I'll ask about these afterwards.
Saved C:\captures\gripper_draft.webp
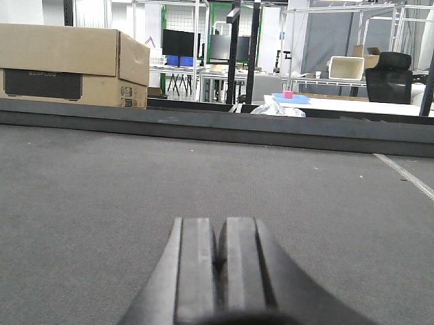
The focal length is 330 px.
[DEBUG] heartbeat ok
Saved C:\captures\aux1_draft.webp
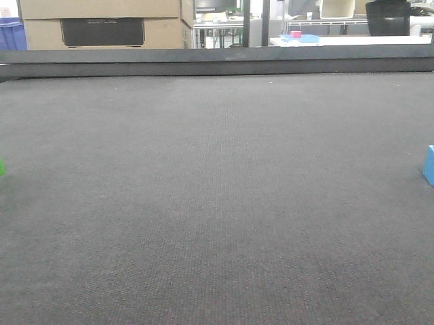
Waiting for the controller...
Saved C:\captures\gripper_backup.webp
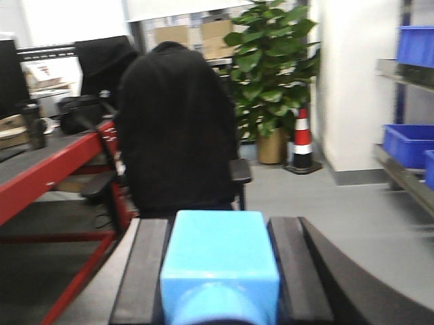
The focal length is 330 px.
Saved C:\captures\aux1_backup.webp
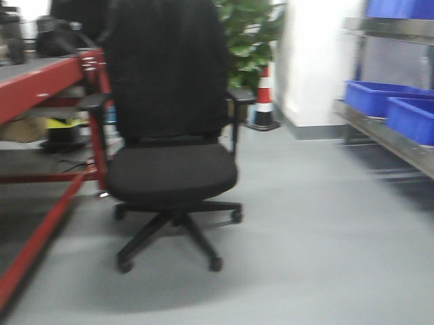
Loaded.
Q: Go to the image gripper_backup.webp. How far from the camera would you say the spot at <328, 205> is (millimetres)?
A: 2140
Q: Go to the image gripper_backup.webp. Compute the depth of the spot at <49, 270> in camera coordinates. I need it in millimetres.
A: 1845
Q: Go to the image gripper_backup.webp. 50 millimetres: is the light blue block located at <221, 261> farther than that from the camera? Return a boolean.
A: True
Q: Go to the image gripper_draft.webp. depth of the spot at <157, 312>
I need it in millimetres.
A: 72
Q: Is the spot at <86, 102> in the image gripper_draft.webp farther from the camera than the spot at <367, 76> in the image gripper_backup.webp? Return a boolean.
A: False
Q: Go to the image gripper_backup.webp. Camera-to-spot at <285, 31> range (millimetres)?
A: 2397
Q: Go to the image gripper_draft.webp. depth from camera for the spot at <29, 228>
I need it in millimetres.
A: 454
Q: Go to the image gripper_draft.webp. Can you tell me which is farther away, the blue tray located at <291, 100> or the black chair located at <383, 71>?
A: black chair
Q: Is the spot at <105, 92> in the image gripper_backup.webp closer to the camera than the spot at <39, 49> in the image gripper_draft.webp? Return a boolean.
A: False
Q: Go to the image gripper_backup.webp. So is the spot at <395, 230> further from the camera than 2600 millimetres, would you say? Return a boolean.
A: False
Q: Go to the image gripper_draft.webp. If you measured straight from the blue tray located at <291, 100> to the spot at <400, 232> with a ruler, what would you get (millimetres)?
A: 1726
